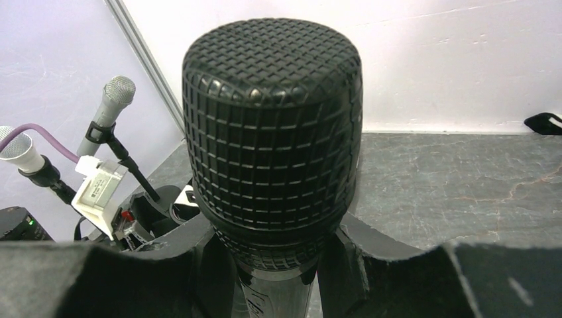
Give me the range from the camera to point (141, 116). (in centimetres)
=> I'd say 86.5 cm.
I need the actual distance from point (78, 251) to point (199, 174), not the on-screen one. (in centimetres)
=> Around 3.5 cm.
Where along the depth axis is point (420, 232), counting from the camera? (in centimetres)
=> 44.2 cm or so.
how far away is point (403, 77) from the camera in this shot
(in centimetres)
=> It's about 59.7 cm away.
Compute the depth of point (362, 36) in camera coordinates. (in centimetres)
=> It's about 58.1 cm away.
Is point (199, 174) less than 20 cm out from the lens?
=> Yes.
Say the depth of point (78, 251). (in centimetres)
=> Roughly 3.4 cm from the viewpoint.
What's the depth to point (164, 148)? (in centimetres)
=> Estimated at 94.4 cm.
